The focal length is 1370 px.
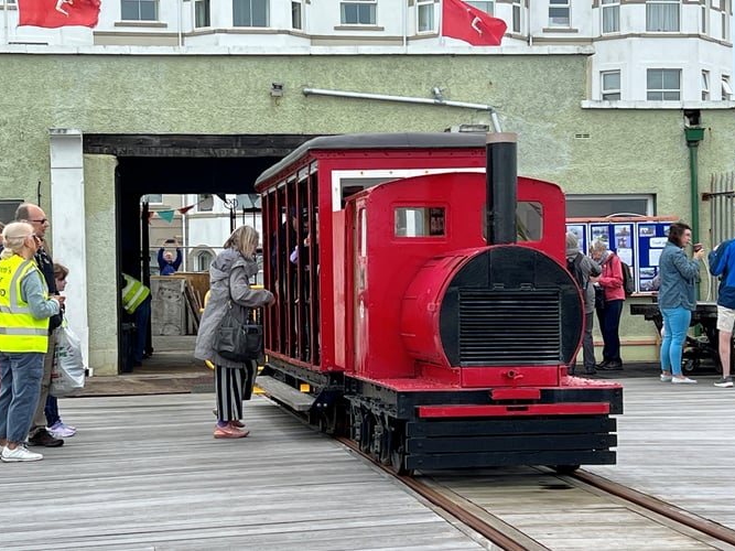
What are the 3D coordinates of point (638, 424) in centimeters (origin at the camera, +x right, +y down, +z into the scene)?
(238, 131, 1203)

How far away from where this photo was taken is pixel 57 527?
25.1 feet

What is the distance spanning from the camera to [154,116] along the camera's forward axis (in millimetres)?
18004

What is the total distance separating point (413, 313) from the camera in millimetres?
9308

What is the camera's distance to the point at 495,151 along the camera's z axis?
353 inches

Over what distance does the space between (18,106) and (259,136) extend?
10.4 ft

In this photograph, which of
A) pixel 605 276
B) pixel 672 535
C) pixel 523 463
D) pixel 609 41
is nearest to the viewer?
pixel 672 535

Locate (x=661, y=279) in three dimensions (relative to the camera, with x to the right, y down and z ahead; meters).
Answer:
(3.45, 0.05, 16.04)

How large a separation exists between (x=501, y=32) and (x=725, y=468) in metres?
13.3

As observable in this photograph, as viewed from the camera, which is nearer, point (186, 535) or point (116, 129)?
point (186, 535)

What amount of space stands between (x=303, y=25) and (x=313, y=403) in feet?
117

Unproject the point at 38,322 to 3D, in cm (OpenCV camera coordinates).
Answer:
(-250, 36, 1035)

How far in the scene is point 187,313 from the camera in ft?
102

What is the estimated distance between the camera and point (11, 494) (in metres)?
8.91

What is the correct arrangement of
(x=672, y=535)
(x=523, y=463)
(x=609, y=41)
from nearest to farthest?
1. (x=672, y=535)
2. (x=523, y=463)
3. (x=609, y=41)

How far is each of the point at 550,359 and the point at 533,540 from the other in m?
2.12

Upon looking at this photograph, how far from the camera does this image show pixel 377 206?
9.62 m

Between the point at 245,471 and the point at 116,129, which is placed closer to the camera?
the point at 245,471

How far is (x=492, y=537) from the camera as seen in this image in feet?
22.7

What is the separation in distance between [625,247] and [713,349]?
7.56ft

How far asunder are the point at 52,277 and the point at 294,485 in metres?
3.45

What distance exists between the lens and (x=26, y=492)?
8.98m
